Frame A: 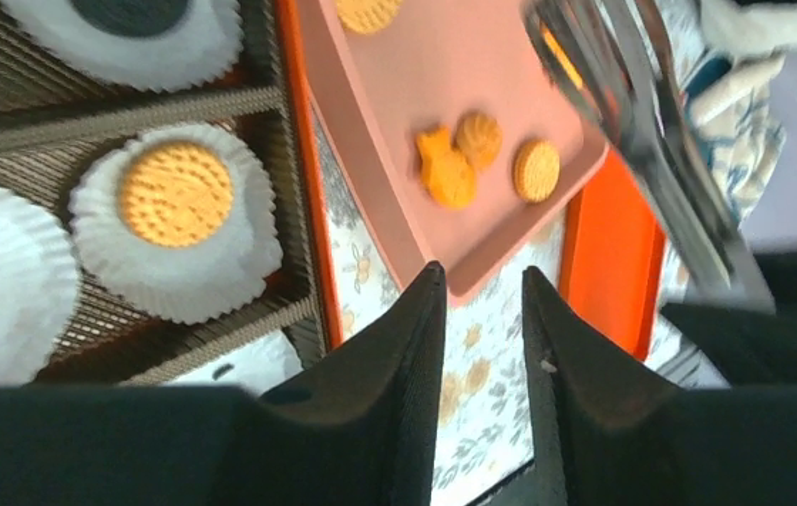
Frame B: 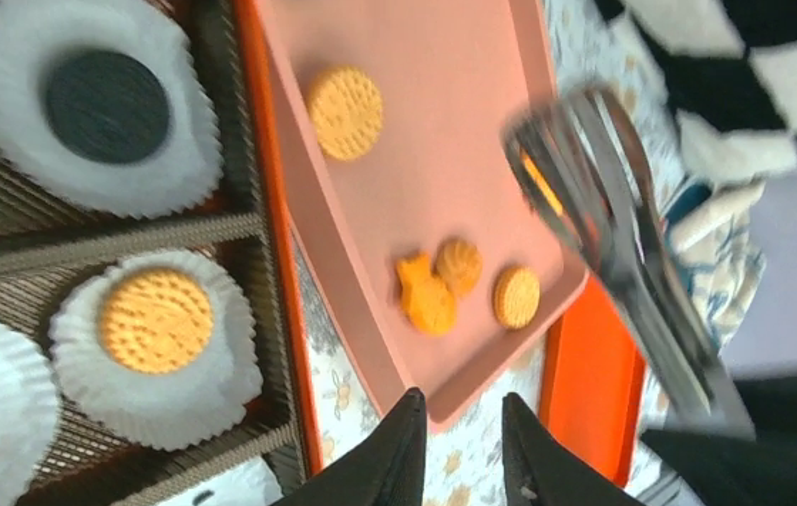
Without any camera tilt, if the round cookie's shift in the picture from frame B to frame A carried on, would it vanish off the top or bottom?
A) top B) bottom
A)
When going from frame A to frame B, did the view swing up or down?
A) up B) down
A)
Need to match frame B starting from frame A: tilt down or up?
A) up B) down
A)
